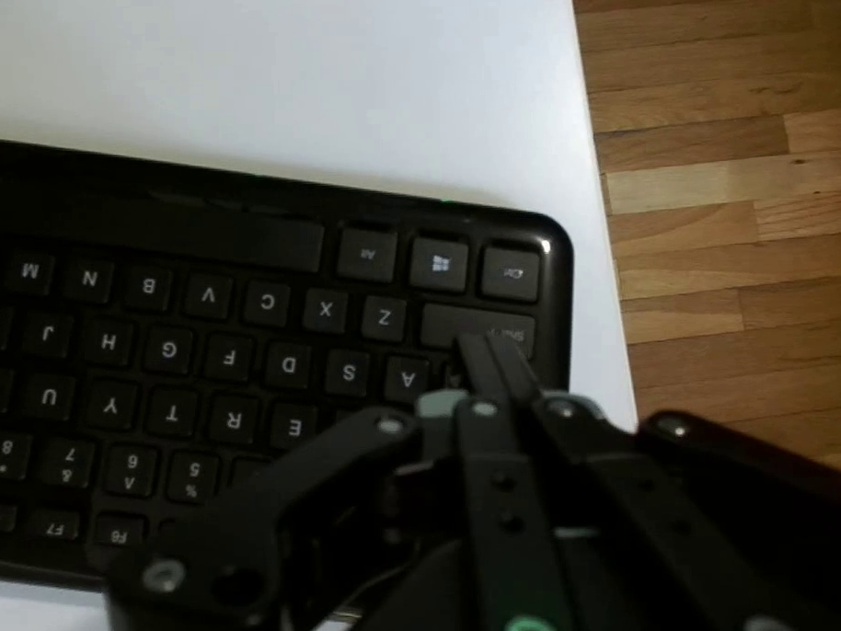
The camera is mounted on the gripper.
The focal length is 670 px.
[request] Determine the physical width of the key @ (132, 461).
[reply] 1.5 cm
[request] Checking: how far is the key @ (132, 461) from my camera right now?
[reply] Close to 20.6 cm.
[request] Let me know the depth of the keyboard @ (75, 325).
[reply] Approximately 21.4 cm.
